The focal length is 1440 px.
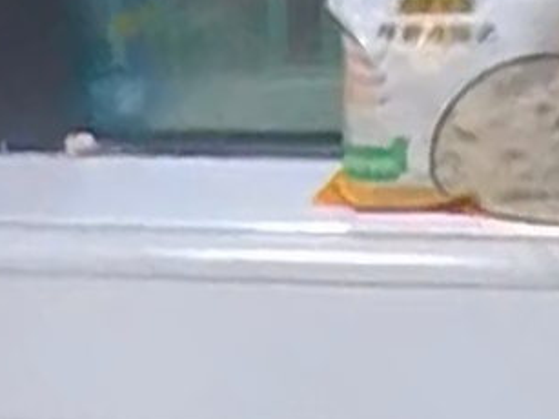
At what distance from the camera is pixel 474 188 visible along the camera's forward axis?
2.340 ft

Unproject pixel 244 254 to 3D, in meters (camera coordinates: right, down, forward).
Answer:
(-0.018, 0.023, 0.752)

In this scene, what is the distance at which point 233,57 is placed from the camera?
84.7 cm

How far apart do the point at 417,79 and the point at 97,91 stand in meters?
0.214

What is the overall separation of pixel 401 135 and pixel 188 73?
0.175 metres

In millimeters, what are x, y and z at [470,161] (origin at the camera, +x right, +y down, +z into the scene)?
(93, -24, 710)

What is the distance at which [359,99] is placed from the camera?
2.373ft

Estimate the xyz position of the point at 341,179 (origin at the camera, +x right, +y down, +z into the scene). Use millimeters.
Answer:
(33, -16, 771)

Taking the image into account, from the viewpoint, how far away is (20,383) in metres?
0.795

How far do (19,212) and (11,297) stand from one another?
0.173ft

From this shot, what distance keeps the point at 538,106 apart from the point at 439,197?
68 millimetres

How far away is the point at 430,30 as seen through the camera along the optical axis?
70.5 centimetres

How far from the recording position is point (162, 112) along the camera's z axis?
2.792ft

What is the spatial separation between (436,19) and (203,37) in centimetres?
18.2

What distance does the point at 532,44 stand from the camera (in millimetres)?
697

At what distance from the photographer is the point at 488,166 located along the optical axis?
0.707 meters

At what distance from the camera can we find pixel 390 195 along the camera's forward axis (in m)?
0.730
